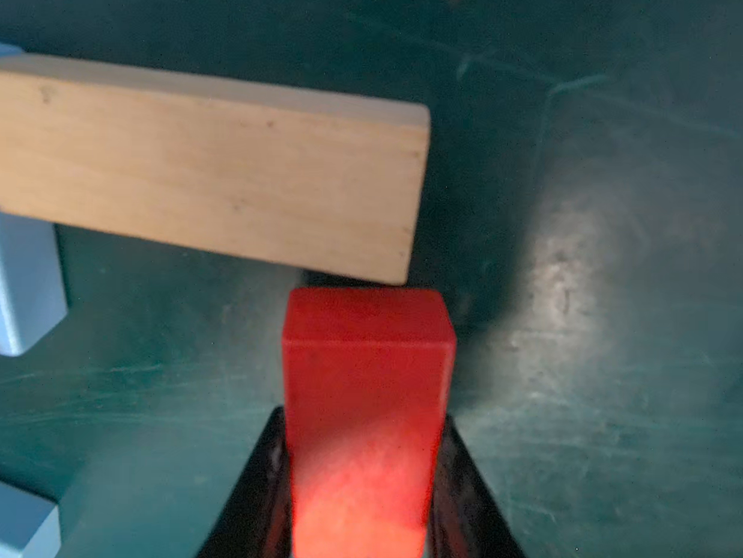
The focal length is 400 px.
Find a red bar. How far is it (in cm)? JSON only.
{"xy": [369, 343], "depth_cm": 6.7}
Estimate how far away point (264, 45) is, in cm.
6.9
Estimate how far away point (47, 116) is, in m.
0.063
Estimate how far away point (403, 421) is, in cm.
7.2
